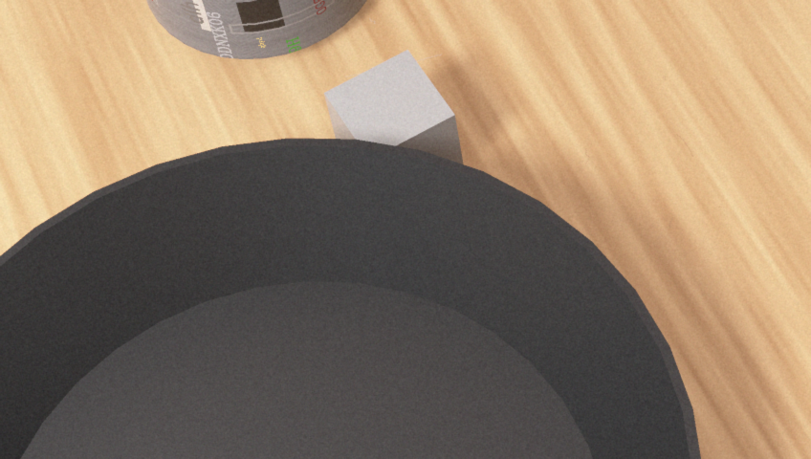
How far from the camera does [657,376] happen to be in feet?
2.00

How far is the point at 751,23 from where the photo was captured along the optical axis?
2.365 feet

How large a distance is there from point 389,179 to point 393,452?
0.08 m

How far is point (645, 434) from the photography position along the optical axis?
61.3 centimetres

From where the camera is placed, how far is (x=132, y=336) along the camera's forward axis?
67.9cm

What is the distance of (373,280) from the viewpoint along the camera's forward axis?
0.68 meters

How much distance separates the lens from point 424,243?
0.67 metres

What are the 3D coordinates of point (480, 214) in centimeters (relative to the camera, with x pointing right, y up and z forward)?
(2.3, 0.4, 65.1)

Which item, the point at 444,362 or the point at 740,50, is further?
the point at 740,50

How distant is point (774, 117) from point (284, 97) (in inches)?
6.43

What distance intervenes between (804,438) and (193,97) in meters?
0.24

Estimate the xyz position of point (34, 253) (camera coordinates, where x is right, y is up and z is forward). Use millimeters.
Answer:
(-113, -7, 655)

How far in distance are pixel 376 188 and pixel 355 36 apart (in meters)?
0.09

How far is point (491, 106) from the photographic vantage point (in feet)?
2.35

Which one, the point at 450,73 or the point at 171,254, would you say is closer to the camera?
the point at 171,254

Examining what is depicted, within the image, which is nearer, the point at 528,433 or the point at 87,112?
the point at 528,433

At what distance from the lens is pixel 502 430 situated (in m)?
0.65

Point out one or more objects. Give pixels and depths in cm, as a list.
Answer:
- block (395, 109): 68.1 cm
